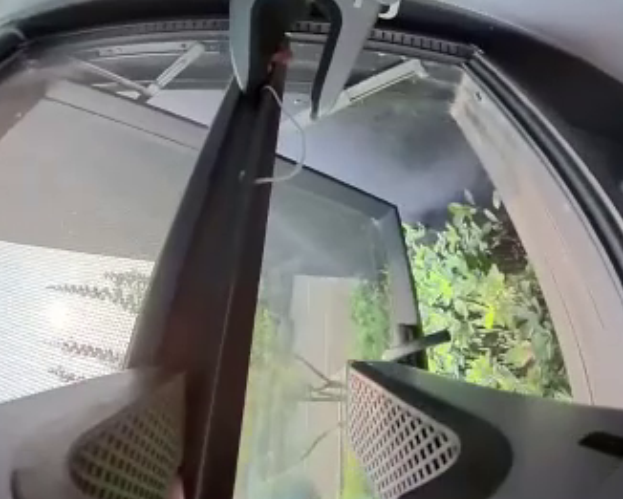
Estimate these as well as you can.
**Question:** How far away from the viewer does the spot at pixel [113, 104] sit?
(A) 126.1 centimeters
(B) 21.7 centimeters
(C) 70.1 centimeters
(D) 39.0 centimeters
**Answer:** D

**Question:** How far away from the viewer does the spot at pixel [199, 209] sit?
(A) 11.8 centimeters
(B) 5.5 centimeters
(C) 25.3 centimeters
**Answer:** A

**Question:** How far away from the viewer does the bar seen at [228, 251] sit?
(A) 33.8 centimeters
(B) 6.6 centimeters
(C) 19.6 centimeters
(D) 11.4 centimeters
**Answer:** D

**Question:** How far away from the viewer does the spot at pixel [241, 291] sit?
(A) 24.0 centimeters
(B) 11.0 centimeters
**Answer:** B

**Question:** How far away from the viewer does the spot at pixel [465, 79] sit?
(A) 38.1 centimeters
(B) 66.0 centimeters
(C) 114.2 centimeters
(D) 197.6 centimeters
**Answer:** A

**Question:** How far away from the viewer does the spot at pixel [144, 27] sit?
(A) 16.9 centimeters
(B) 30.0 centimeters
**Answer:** B

